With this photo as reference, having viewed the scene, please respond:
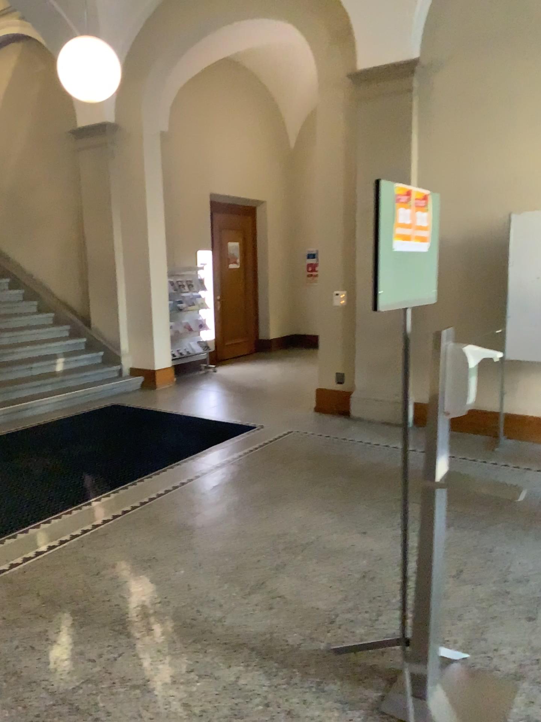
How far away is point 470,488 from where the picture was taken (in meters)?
3.88

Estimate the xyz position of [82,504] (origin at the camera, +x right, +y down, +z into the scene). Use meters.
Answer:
(-1.23, 0.99, 3.90)

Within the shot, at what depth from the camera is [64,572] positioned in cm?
307

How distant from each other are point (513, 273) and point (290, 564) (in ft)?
9.99

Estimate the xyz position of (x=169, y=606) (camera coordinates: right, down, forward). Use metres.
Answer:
(-0.46, 1.17, 2.75)

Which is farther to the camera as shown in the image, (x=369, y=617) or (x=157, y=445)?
(x=157, y=445)

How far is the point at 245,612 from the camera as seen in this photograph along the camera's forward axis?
269 centimetres

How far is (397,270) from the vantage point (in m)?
1.97

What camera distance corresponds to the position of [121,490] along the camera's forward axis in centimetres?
413

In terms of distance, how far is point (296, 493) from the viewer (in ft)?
13.3

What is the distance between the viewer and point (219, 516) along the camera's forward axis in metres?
3.72

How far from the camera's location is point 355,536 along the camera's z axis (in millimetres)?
3416

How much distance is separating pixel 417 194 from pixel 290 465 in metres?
2.96

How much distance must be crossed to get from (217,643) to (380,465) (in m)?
2.39

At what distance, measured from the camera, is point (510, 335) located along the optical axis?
16.0ft

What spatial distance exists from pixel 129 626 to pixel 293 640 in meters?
0.72

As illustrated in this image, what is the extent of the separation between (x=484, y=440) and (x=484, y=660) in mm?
2747

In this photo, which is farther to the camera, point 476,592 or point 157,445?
point 157,445

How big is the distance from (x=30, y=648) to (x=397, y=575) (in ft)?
5.58

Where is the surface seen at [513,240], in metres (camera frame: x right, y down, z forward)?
(1.96, -0.91, 4.80)
